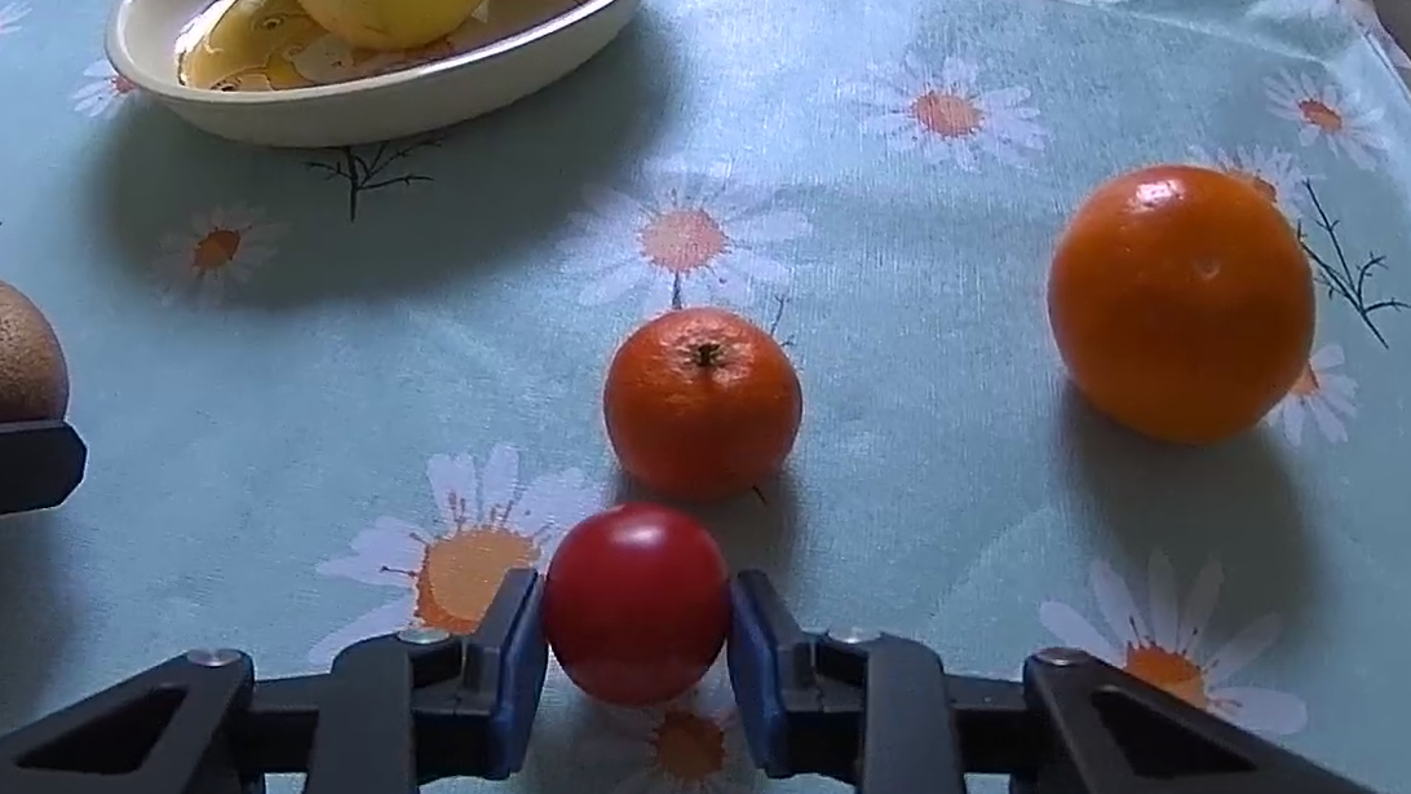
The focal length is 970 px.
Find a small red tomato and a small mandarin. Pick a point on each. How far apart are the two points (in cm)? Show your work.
Small red tomato: pixel (637, 601), depth ≈ 12.9 cm
Small mandarin: pixel (702, 405), depth ≈ 17.4 cm
Difference in the image plane ≈ 2.8 cm
Depth difference = 17.4 − 12.9 = 4.5 cm
Straight-line distance = √(difference in the image plane² + depth difference²) = √(2.8² + 4.5²) = 5.3 cm
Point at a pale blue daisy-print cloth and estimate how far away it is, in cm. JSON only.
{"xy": [876, 192], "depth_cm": 24.6}
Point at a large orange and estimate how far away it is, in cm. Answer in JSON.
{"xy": [1182, 301], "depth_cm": 16.3}
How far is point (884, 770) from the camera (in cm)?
7.1
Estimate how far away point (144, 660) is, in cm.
17.1
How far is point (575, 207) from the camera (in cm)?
24.8
